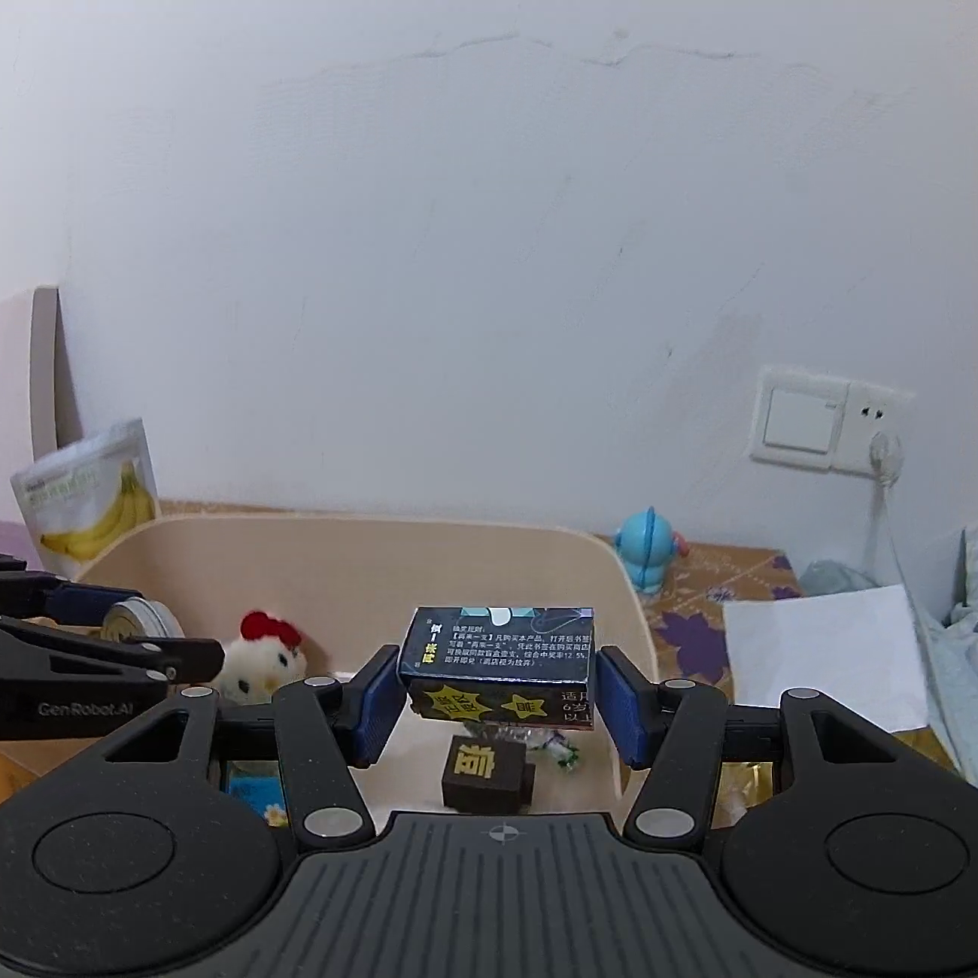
What does the dark blue printed box measure across, in mm?

27

Between the beige bin at (373, 542) and the wall socket at (828, 417), what's the distance, in mm?

408

What's your best estimate of how long the dark blue printed box is, in mm?

42

Which is nearest the camera out of the wall socket and the dark blue printed box?

dark blue printed box

How far does the tin at (136, 617) sit from the dark blue printed box at (501, 654), in mm?

178

